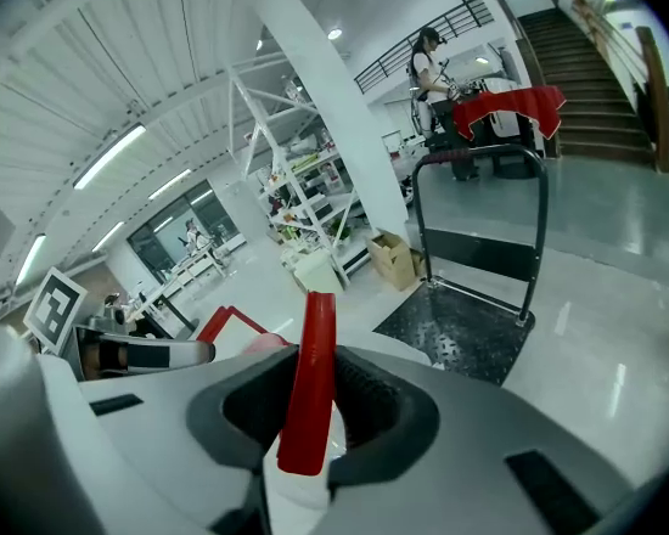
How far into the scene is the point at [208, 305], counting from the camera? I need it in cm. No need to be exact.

278 cm

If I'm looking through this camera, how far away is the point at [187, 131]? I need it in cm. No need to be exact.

229 cm

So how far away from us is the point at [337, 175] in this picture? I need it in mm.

2960 mm

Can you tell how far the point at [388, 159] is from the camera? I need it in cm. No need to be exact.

122 cm

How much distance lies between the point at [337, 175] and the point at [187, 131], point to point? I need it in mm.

2949 mm

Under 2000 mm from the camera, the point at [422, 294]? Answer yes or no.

Yes

